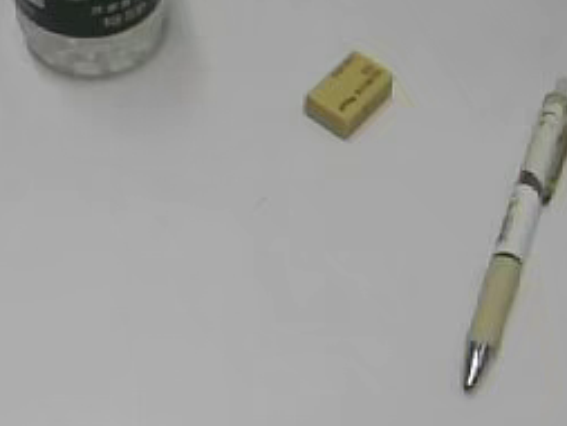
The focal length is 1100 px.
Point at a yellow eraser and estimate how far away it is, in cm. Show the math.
Position in the image: (348, 90)
Endpoints: (320, 124), (380, 64)
Span in the image = √((380 − 320)² + (124 − 64)²) = 85 px
Actual span ≈ 3.5 cm
Depth = focal length × actual span / span in the image = 1100 × 3.5 / 85 = 45.3 cm
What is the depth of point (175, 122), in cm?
43.5
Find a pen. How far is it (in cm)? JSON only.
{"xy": [521, 234], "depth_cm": 40.3}
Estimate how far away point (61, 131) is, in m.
0.430
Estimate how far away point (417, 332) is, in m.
0.390
